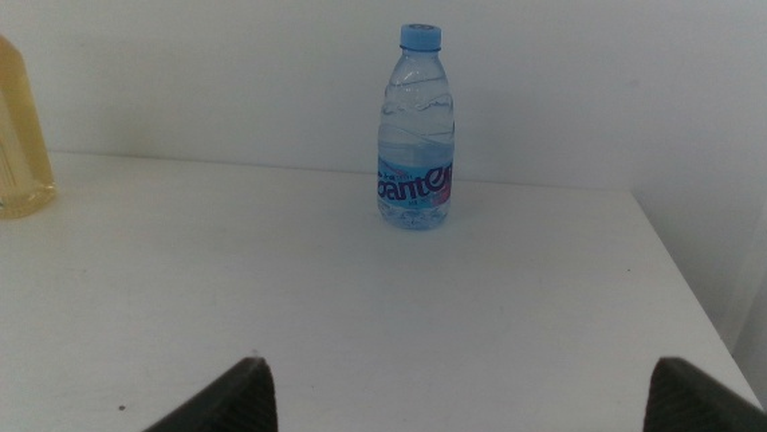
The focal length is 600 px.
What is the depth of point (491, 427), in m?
0.34
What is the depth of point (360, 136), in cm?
62.3
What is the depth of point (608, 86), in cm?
59.6
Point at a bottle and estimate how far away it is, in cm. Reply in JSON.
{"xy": [416, 128], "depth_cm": 49.4}
